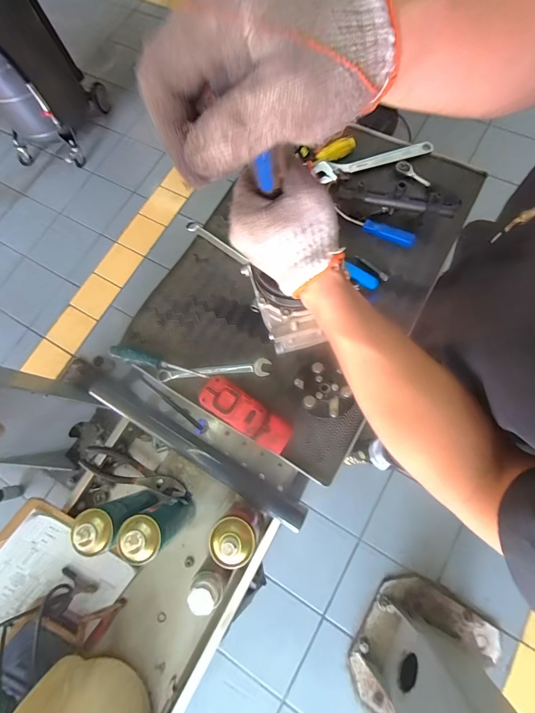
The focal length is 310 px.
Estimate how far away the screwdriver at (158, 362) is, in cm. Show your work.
Edge pixels: (111, 347), (204, 377)
Real size parallel to the image plane ≈ 17.4 cm
Size in pixels = sqrt((204 - 111)^2 + (377 - 347)^2) = 98 px
Depth = focal length * real size / size in pixels = 310 * 17.4 / 98 = 55.0 cm
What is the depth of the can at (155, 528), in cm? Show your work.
Edge pixels: (126, 562), (190, 498)
Real size parallel to the image plane ≈ 14.4 cm
Size in pixels = sqrt((190 - 126)^2 + (562 - 498)^2) = 91 px
Depth = focal length * real size / size in pixels = 310 * 14.4 / 91 = 49.1 cm
